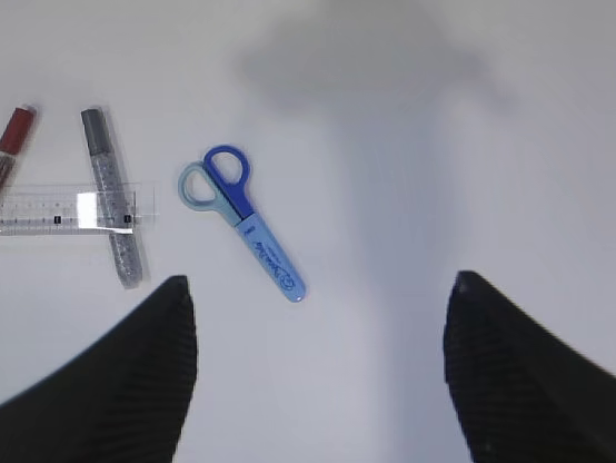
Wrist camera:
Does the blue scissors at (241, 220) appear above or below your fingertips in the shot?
above
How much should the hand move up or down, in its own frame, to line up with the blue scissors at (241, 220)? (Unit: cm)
down by 11.6 cm
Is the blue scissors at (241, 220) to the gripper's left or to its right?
left
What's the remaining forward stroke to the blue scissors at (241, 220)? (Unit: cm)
23.9 cm
